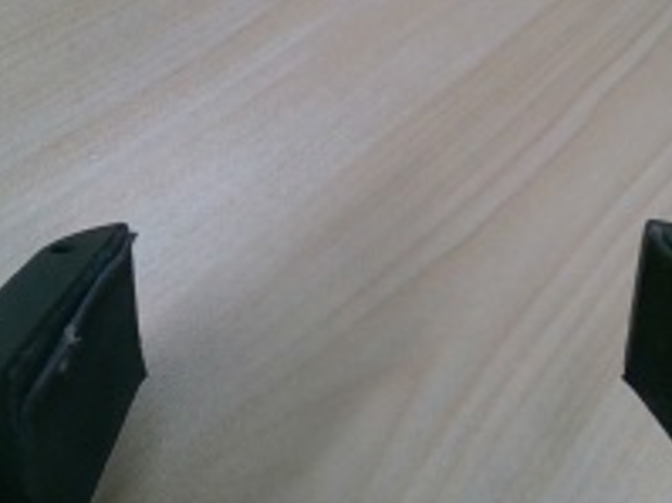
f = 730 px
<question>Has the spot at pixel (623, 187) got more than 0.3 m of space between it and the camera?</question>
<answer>No</answer>
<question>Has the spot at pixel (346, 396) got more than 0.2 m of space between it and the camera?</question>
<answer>No</answer>
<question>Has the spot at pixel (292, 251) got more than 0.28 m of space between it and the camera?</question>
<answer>No</answer>
